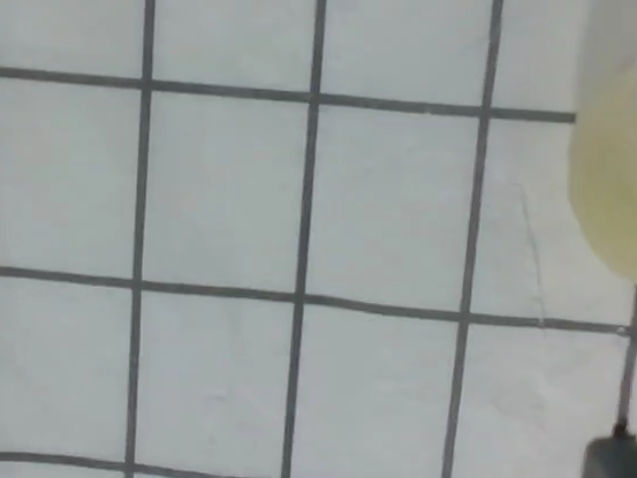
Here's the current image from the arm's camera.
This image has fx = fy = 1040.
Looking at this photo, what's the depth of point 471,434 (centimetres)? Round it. 25
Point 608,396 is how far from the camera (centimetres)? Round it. 25
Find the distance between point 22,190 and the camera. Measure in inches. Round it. 10
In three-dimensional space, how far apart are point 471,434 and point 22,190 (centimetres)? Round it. 12
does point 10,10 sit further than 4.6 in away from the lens Yes
